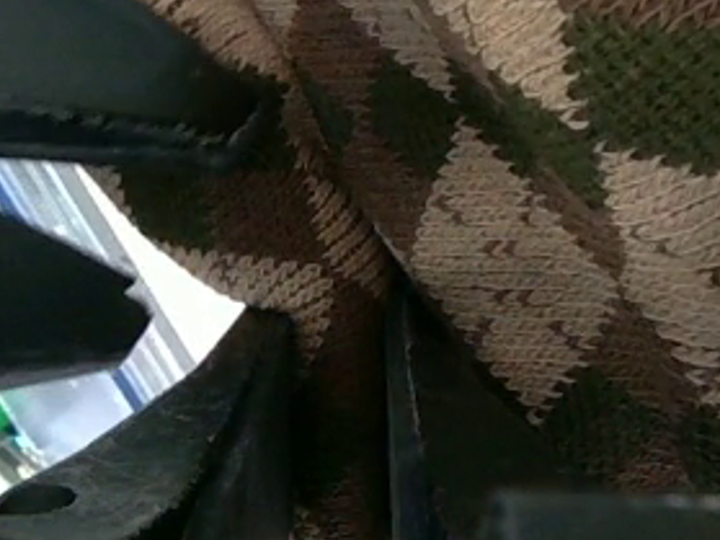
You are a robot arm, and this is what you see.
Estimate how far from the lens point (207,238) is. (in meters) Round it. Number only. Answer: 0.13
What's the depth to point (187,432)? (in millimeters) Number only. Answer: 91
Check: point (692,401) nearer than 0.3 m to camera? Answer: Yes.
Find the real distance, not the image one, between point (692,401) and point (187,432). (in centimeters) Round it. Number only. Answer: 5
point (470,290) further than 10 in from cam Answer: No.
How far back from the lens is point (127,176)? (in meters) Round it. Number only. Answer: 0.13
